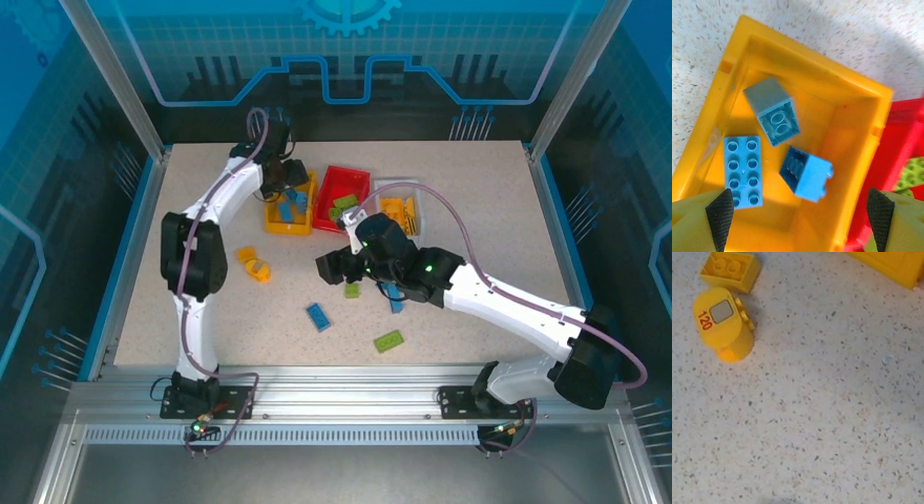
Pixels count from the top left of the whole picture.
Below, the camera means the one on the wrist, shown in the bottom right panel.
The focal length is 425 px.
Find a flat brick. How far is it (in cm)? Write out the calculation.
Position in the image: (728, 268)
Edges: (706, 262), (757, 276)
Apparent span = √((757 − 706)² + (276 − 262)²) = 53 px
Actual span ≈ 5.3 cm
Distance from the camera = focal length × actual span / apparent span = 425 × 5.3 / 53 = 42.5 cm
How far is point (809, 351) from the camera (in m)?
0.36
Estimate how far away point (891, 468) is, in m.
0.30
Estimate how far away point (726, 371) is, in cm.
37.4
